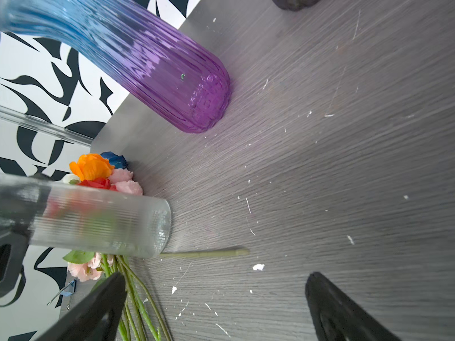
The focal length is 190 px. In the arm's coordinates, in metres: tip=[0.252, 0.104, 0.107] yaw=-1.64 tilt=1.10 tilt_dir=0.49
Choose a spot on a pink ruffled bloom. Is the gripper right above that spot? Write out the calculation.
Pink ruffled bloom: at (86, 271)
Going straight down, the gripper lands at: (299, 269)
Offset right in the image ≈ -0.335 m
Offset up in the image ≈ -0.011 m
Image right, in the arm's axes = (cos(yaw), sin(yaw)) = (cos(-1.64), sin(-1.64)) = (-0.069, -0.998)
Image up, in the arm's axes = (-sin(yaw), cos(yaw)) = (0.998, -0.069)
Move = offset right * image right + offset up * image up = -0.335 * (-0.069, -0.998) + (-0.011) * (0.998, -0.069) = (0.012, 0.335) m
Target = tip + move = (0.252, 0.104) + (0.012, 0.335) = (0.264, 0.439) m
Distance to move = sqrt(0.012^2 + 0.335^2) = 0.335 m
Lined up (within 0.02 m)? 0.335 >= 0.02, so no
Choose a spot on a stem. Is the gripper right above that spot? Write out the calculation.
Stem: at (124, 263)
Going straight down, the gripper lands at: (299, 269)
Offset right in the image ≈ -0.312 m
Offset up in the image ≈ 0.000 m
Image right, in the arm's axes = (cos(yaw), sin(yaw)) = (cos(-1.64), sin(-1.64)) = (-0.069, -0.998)
Image up, in the arm's axes = (-sin(yaw), cos(yaw)) = (0.998, -0.069)
Move = offset right * image right + offset up * image up = -0.312 * (-0.069, -0.998) + 0.000 * (0.998, -0.069) = (0.022, 0.311) m
Target = tip + move = (0.252, 0.104) + (0.022, 0.311) = (0.274, 0.415) m
Distance to move = sqrt(0.022^2 + 0.311^2) = 0.312 m
Lined up (within 0.02 m)? 0.312 >= 0.02, so no
